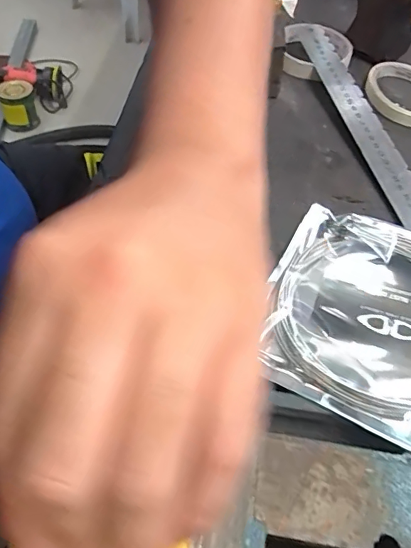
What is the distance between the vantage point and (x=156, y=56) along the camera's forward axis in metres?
0.24

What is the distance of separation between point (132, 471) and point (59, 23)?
2.30 m

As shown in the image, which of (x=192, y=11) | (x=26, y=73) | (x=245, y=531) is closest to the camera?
(x=245, y=531)

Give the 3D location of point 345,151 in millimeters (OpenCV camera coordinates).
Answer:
(123, -108, 408)

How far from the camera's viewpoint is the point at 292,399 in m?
0.27

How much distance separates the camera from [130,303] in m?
0.14

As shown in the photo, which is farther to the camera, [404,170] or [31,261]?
[404,170]

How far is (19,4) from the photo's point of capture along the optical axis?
6.546 feet

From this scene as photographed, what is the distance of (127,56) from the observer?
1.92 metres

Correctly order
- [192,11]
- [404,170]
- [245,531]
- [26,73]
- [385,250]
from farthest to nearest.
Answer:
[26,73], [404,170], [385,250], [192,11], [245,531]

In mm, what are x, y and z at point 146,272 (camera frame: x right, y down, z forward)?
(-17, -1, 142)

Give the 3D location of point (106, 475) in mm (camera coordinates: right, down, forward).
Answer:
(-24, 48, 129)

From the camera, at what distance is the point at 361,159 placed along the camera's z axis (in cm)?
39.9

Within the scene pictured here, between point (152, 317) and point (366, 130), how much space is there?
0.34 meters

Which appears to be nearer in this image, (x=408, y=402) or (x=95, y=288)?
(x=95, y=288)

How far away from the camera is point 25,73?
5.185 ft

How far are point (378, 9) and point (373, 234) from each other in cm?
26.4

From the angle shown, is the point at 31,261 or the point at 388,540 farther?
the point at 388,540

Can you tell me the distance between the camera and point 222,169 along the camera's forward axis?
204 mm

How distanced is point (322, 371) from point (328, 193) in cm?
16.7

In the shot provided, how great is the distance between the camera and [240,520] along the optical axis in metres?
0.20

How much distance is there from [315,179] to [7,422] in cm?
31.6
